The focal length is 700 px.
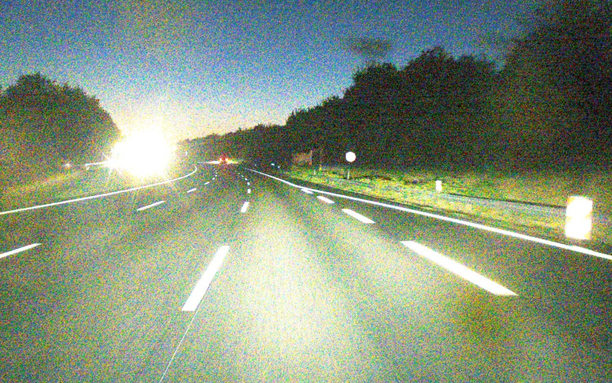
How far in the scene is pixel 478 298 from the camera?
8.44 metres

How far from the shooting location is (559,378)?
5342 millimetres

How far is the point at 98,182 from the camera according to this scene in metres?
43.2

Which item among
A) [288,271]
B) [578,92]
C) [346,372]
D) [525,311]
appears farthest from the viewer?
[578,92]

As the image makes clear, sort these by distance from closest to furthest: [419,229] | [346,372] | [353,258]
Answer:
[346,372], [353,258], [419,229]

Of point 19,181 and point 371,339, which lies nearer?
point 371,339

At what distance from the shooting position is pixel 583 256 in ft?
41.0

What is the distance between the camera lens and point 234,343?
6.23 metres

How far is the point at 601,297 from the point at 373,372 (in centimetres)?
449

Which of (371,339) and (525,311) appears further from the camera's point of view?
(525,311)

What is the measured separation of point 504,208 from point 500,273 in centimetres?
1765

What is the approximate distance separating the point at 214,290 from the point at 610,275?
5.81 metres

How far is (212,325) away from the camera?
22.8 ft

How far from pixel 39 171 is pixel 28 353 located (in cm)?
3206

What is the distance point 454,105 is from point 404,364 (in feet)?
119

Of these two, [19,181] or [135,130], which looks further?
[135,130]

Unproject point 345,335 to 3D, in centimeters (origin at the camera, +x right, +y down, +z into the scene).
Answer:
(37, 126, 651)

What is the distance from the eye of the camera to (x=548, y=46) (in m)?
28.1

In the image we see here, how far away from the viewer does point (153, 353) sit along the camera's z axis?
5858mm

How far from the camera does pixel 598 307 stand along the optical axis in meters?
7.98

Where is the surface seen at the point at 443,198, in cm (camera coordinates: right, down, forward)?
(658, 31, 3375)

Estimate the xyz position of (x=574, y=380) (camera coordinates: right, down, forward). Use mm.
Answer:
(1987, 1327, 5285)

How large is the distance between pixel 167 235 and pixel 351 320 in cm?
935
